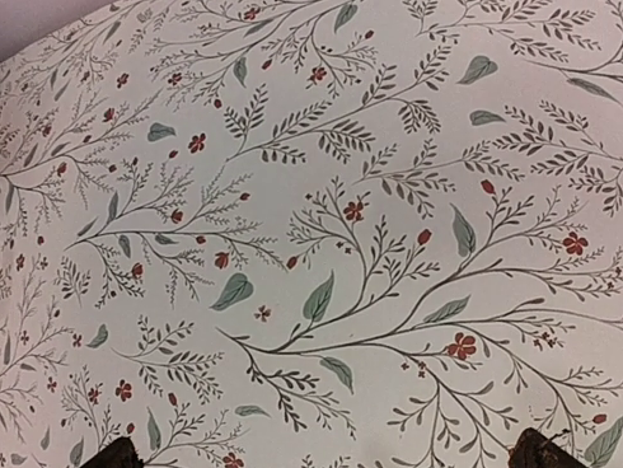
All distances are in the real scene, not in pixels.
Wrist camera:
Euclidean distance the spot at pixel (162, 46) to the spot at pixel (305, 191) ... 0.233 meters
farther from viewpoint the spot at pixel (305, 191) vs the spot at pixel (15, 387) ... the spot at pixel (15, 387)
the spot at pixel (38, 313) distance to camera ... 0.349 meters
